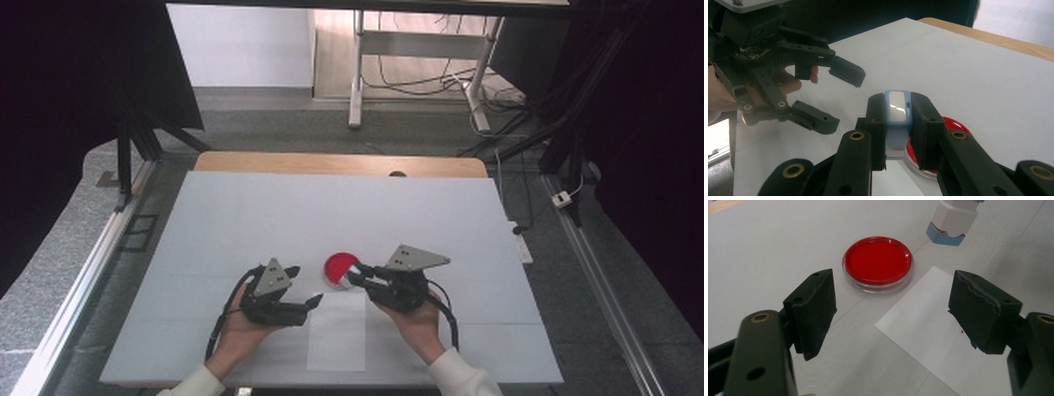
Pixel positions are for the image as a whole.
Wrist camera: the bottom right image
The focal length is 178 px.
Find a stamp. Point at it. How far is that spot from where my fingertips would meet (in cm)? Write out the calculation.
Where the fingertips would meet: pixel (888, 290), depth: about 10.8 cm
Stamp: pixel (953, 221), depth: about 11.9 cm
Forward = object depth - fingertip depth = 11.9 - 10.8 = 1.1 cm
Right of the fingertips: about 4.4 cm
Down from the fingertips: about -4.7 cm
Total distance = sqrt(forward^2 + right^2 + down^2) = sqrt(1.1^2 + 4.4^2 + (-4.7)^2) = 6.5 cm
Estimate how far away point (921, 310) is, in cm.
17.7
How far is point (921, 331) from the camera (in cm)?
16.3
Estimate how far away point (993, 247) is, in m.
0.235
